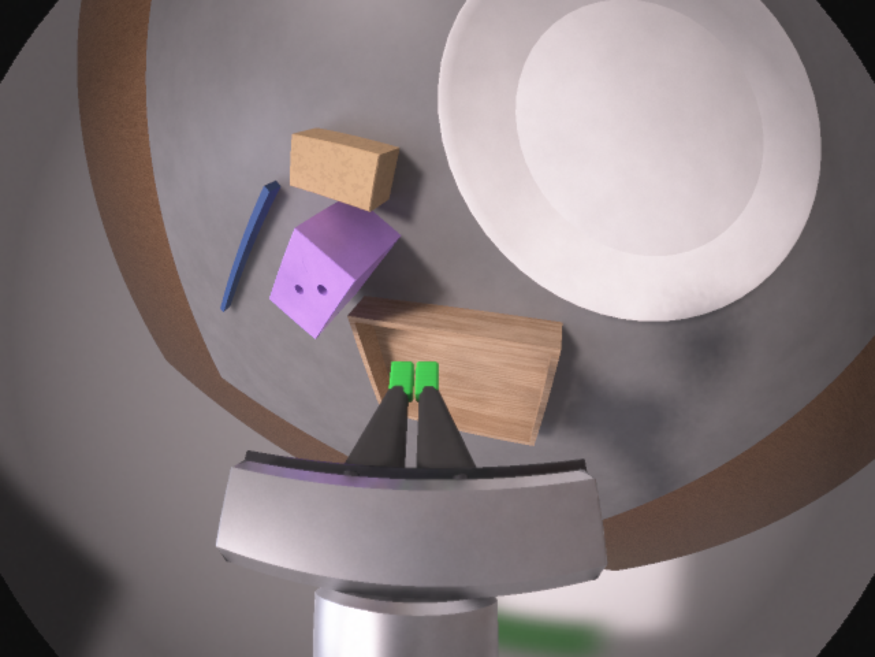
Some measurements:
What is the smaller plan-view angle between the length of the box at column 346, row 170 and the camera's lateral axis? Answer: 15°
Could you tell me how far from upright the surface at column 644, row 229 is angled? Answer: 90°
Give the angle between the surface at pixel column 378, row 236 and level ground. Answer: 90°
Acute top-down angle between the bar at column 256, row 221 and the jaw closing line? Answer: 44°
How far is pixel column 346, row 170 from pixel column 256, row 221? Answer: 5 inches
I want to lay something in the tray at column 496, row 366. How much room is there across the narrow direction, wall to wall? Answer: 5 inches
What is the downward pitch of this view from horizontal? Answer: 45°
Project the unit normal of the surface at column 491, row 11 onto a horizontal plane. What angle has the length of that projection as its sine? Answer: 24°
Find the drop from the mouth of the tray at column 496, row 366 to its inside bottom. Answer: 1 inch
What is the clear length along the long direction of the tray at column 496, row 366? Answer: 6 inches
